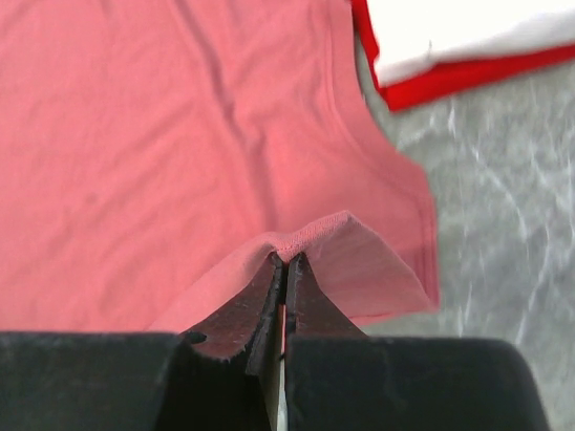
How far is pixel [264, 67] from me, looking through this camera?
353 mm
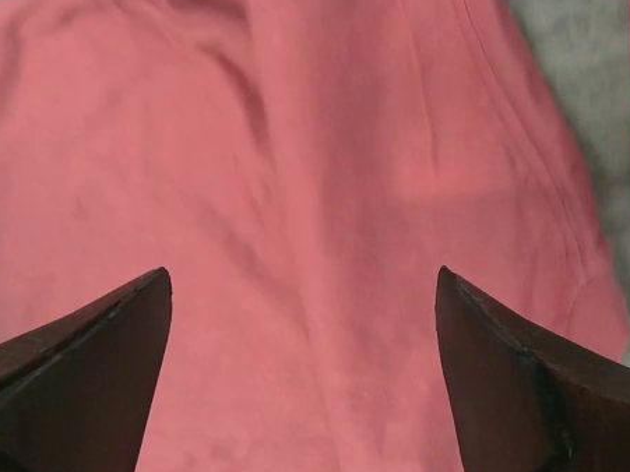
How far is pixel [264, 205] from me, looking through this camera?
254 mm
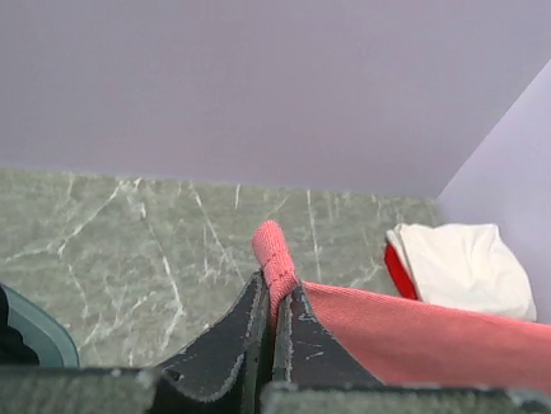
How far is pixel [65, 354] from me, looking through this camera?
520 mm
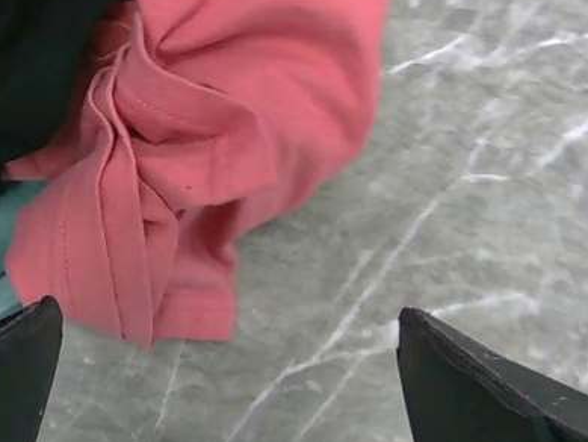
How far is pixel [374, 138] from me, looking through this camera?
324 mm
